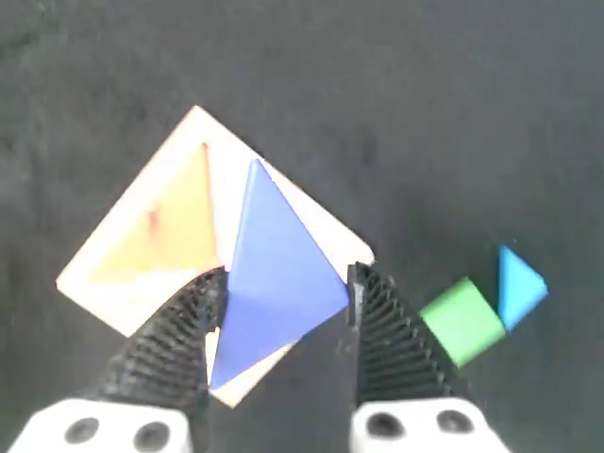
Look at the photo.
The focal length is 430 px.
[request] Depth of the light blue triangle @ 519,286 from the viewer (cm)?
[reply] 24.8
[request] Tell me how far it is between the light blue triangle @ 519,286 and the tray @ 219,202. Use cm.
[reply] 17.7
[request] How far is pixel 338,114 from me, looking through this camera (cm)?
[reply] 22.9
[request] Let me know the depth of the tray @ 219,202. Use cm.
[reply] 23.1
